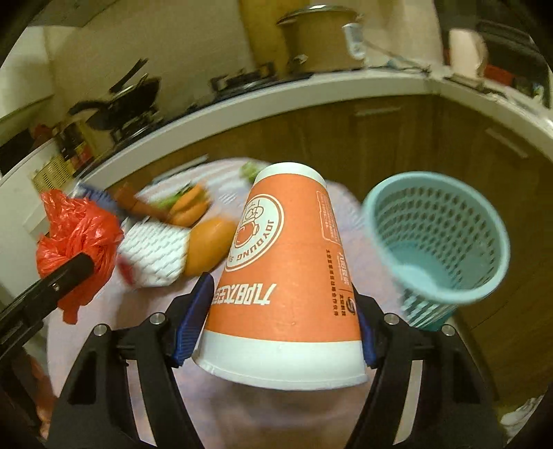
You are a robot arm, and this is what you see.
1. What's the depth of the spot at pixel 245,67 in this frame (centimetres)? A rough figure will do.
76
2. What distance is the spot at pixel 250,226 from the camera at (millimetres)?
111
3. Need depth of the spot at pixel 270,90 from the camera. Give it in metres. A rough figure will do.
0.39
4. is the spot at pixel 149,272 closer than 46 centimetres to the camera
yep
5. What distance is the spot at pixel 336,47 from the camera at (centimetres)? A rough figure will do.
44
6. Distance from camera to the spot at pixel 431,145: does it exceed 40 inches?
nope
